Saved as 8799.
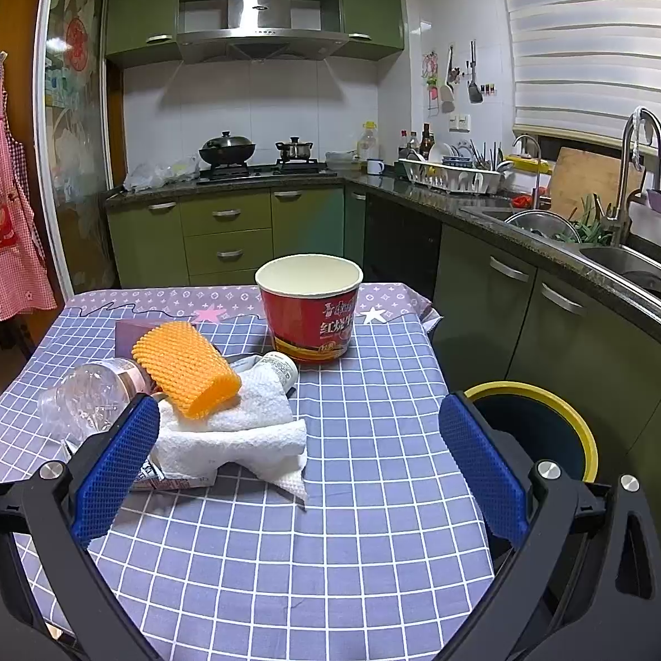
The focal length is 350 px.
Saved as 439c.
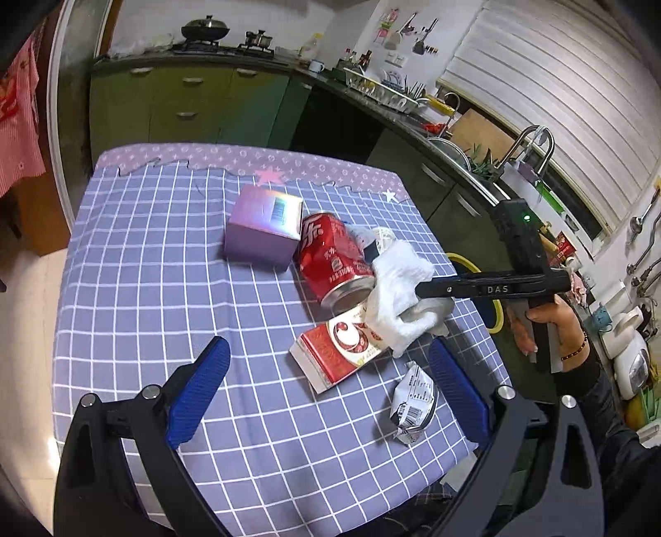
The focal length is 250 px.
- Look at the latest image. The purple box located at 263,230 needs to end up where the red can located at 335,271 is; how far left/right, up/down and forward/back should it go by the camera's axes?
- 7 centimetres right; 4 centimetres down; 0 centimetres back
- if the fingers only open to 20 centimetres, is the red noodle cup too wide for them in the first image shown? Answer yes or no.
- no
